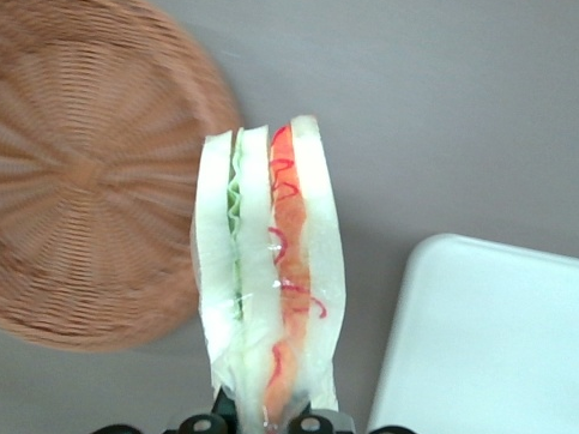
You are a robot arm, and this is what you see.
Checking: how far is the basket at (50, 161) from my camera right now (inches)?

16.2 inches.

Distance from camera: which is greater, the cream tray at (542, 365) or the sandwich at (266, 293)?

The cream tray.

How far into the scene is the spot at (210, 107), counting from the camera (inches)?

13.8 inches.

Distance of the spot at (409, 379) from the lens (inches)?

16.4 inches.

Q: distance between the basket at (50, 161) and the cream tray at (542, 365) (inches)?

18.5 inches.

I'm wondering how far the sandwich at (266, 293) is from the spot at (108, 318). [inches]

12.0 inches.

Say how far the spot at (525, 230) is from the spot at (409, 379). [inches]

6.6 inches.

